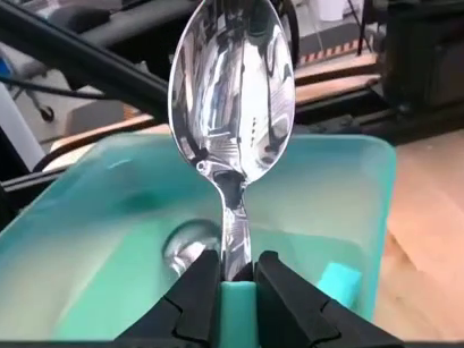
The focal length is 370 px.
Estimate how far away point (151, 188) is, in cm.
27.4
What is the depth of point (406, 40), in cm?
25.2
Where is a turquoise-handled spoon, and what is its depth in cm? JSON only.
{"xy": [235, 78], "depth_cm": 11.1}
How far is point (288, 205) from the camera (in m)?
0.245
